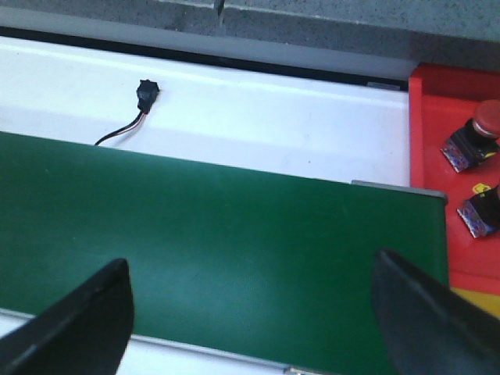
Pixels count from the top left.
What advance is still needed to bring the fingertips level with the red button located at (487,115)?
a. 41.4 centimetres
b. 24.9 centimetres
b
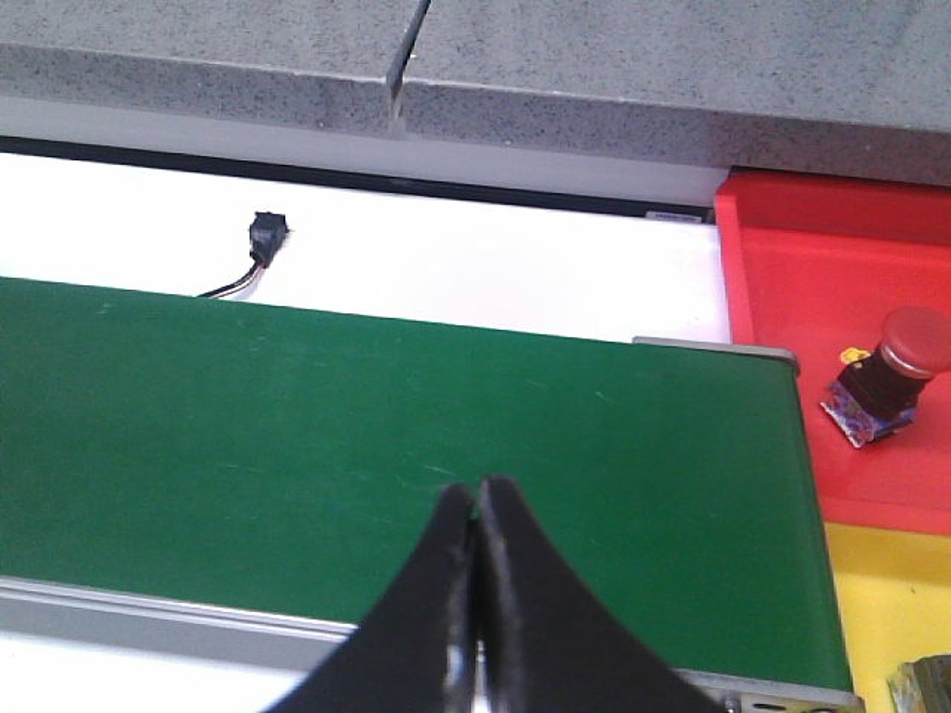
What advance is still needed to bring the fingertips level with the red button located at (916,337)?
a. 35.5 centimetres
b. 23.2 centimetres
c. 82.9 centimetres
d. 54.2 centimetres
b
